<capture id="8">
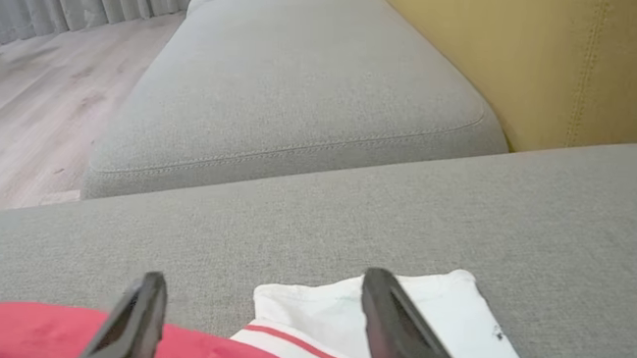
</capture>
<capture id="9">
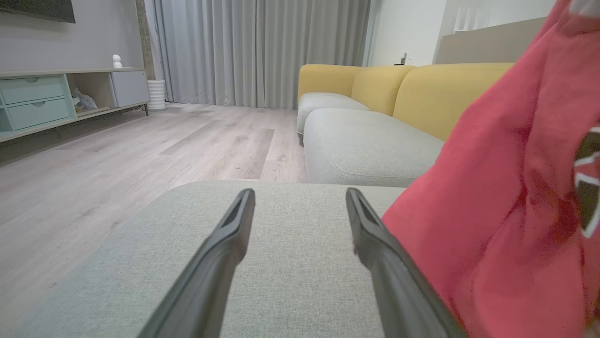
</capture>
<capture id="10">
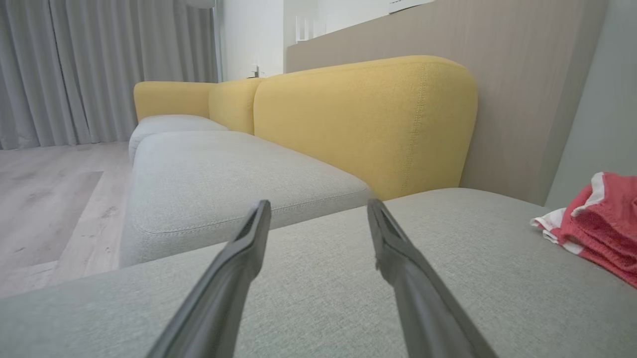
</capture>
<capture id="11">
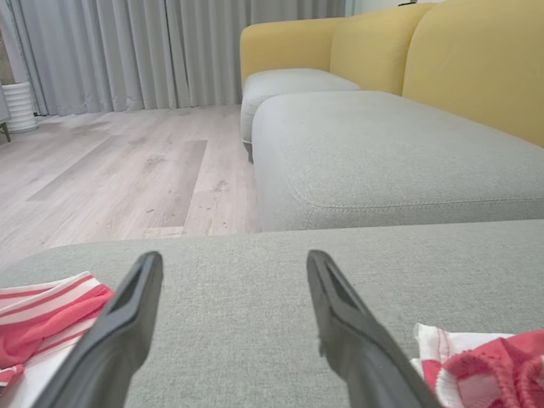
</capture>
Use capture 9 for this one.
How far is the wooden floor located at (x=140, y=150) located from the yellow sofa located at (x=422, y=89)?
187.2 centimeters
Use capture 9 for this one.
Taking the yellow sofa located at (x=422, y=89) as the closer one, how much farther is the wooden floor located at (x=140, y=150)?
32.1 centimeters
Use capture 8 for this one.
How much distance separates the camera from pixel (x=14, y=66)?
271.4 centimeters
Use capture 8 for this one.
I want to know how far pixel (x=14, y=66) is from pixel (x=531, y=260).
313.6 centimeters
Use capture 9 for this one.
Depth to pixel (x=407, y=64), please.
205.8 centimeters
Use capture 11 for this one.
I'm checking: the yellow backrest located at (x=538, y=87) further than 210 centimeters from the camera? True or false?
False
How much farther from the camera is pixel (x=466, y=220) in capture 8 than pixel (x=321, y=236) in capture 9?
5.3 centimeters
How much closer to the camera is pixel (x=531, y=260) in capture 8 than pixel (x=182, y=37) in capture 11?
303.9 centimeters
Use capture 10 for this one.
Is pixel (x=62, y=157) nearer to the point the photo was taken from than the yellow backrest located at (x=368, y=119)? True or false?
False
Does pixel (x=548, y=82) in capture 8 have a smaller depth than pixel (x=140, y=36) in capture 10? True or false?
True
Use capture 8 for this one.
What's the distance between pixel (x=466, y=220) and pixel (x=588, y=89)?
29.6 centimeters
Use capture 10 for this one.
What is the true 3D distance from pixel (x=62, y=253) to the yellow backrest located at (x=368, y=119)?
116.4 centimeters
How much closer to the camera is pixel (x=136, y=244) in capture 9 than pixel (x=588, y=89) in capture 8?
26.7 centimeters
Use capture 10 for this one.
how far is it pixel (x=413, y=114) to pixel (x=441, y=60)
17.1 centimeters
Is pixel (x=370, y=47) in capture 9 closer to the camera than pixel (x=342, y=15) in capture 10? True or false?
False
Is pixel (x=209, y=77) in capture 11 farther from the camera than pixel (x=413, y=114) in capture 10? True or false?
True
